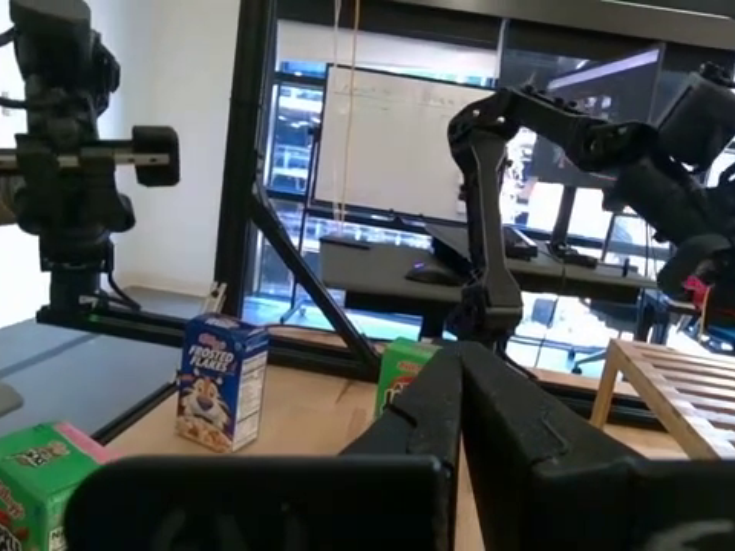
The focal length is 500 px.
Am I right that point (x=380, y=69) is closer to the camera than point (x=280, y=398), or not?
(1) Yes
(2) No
2
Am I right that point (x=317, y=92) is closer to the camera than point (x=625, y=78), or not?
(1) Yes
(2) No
2
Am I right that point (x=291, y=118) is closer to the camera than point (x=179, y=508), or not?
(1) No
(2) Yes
1
